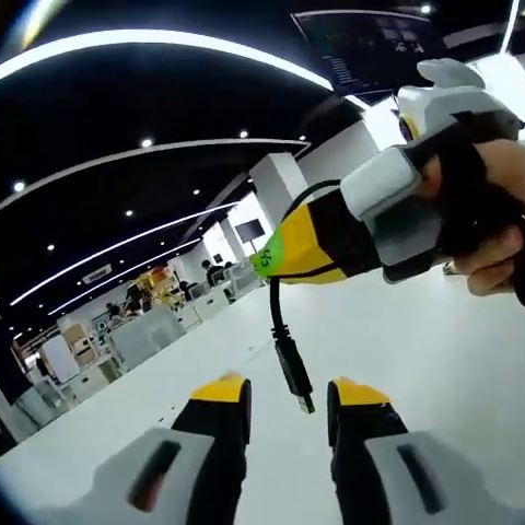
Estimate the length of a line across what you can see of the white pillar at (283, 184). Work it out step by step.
Physical size ≈ 102.0 cm
Edges: (257, 198), (302, 175)
Size in the image = √((302 - 257)² + (198 - 175)²) = 51 px
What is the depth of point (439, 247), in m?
0.091
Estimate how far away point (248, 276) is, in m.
2.753
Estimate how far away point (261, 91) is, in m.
2.360
